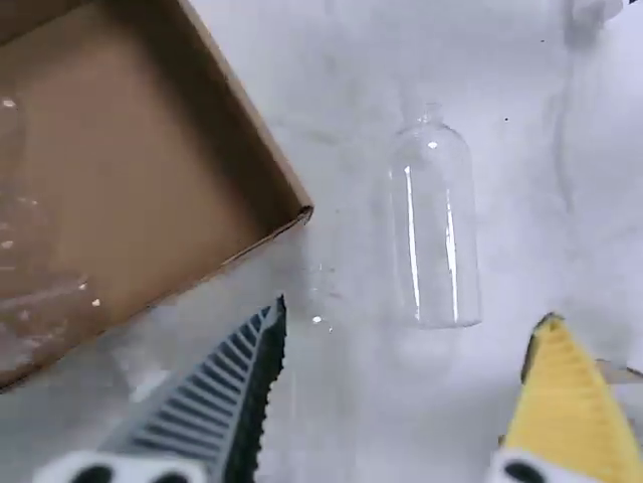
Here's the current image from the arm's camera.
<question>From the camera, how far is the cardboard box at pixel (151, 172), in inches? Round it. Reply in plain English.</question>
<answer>Seen from the camera, the cardboard box at pixel (151, 172) lies at a depth of 10 in.</answer>
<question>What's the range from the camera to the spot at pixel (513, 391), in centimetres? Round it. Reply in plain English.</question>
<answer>Relative to the camera, the spot at pixel (513, 391) sits at a depth of 24 cm.</answer>
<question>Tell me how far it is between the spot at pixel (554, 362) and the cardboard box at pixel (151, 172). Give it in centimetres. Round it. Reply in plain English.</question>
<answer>The straight-line distance between the spot at pixel (554, 362) and the cardboard box at pixel (151, 172) is 21 cm.</answer>
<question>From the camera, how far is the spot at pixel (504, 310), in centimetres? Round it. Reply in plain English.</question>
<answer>From the viewpoint of this photo, the spot at pixel (504, 310) is 25 cm away.</answer>
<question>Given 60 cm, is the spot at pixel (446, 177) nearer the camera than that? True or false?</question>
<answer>true</answer>
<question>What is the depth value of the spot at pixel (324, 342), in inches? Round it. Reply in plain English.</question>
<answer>The distance from the camera to the spot at pixel (324, 342) is 9 in.</answer>
